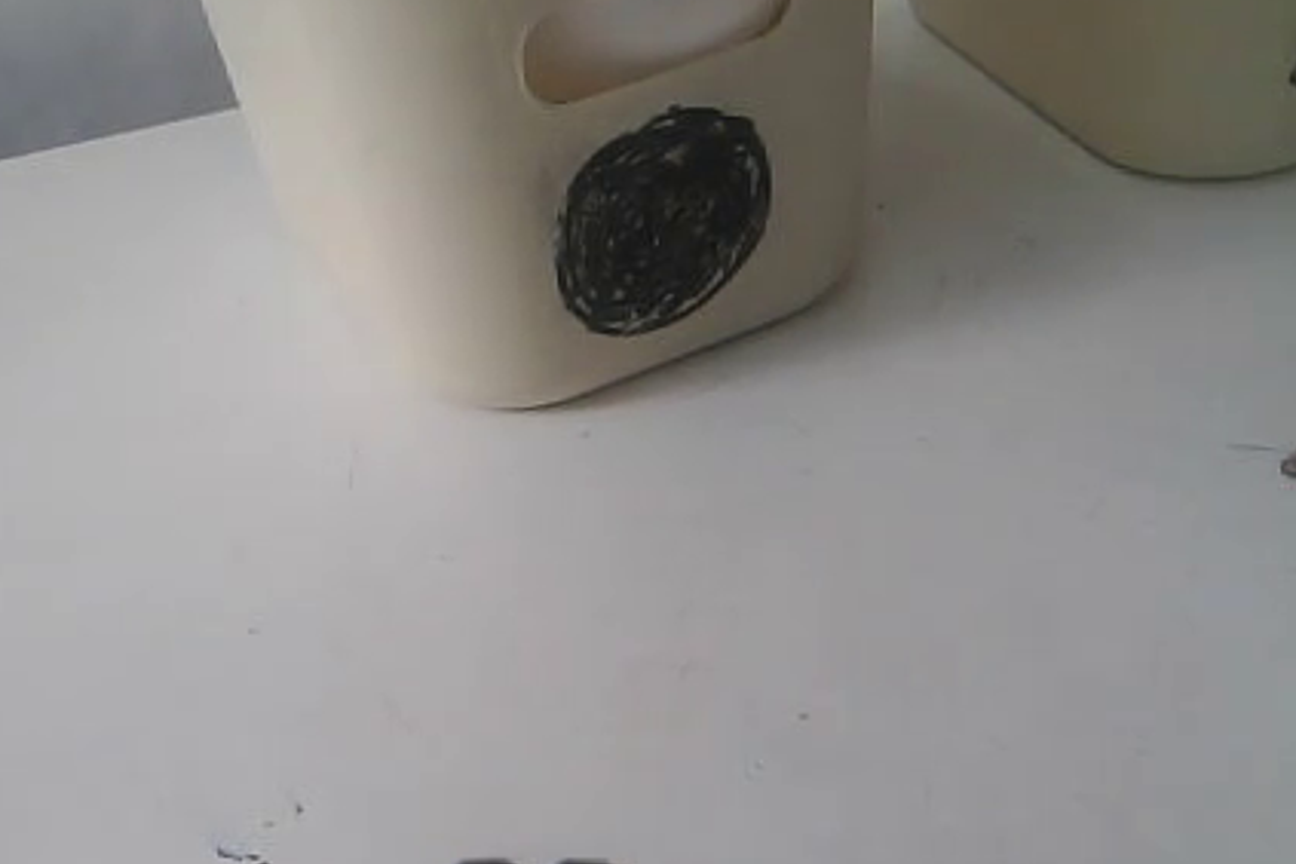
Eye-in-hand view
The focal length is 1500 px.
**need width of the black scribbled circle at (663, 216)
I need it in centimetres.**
6.9 centimeters

